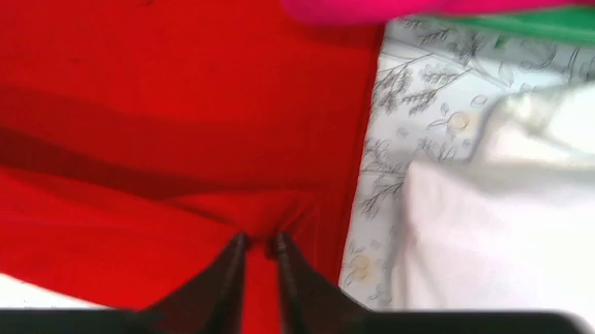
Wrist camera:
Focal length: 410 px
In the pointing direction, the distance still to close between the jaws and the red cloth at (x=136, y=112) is 5 inches.
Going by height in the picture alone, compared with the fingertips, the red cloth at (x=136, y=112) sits higher.
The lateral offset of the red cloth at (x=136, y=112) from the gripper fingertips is 3 inches left.
